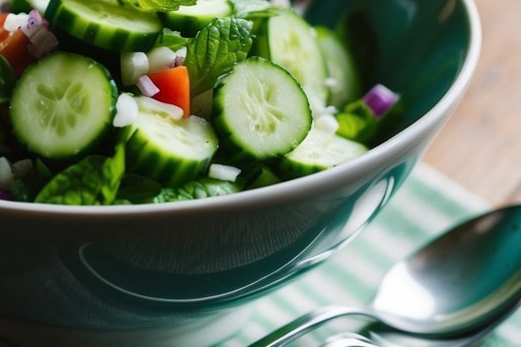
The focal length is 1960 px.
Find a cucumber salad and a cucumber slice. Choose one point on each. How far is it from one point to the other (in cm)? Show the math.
Cucumber salad: at (106, 74), depth ≈ 54.7 cm
Cucumber slice: at (102, 21), depth ≈ 55.8 cm
Difference across the image ≈ 1.5 cm
Depth difference = 55.8 - 54.7 = 1.1 cm
Straight-line distance = sqrt(difference across the image^2 + depth difference^2) = sqrt(1.5^2 + 1.1^2) = 1.9 cm
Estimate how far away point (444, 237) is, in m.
0.602
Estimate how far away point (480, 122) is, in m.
0.683
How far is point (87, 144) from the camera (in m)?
0.534
